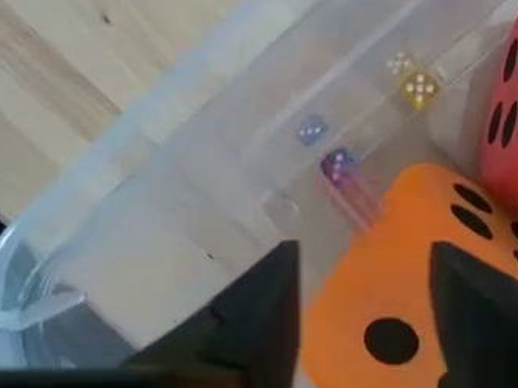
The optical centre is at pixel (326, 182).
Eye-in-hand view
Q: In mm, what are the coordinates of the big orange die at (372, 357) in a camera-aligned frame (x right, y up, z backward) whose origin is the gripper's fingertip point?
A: (5, -39, -52)
